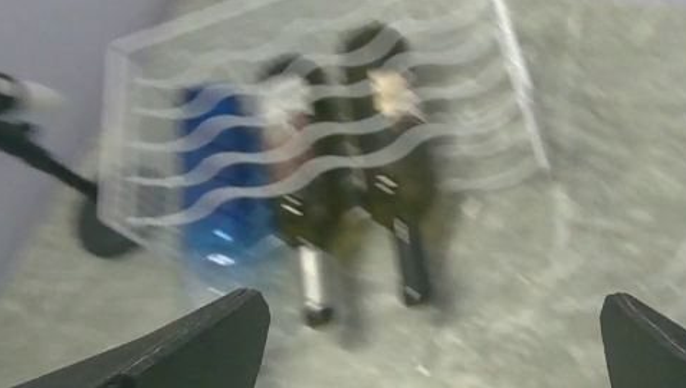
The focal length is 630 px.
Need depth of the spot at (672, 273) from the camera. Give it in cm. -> About 49.7 cm.
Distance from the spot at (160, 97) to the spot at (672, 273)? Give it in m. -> About 0.535 m.
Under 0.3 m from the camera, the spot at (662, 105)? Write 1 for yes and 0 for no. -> 0
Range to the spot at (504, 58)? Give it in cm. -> About 67.4 cm.
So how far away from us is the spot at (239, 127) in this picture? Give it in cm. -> About 68.2 cm.
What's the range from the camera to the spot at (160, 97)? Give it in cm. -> About 69.4 cm.
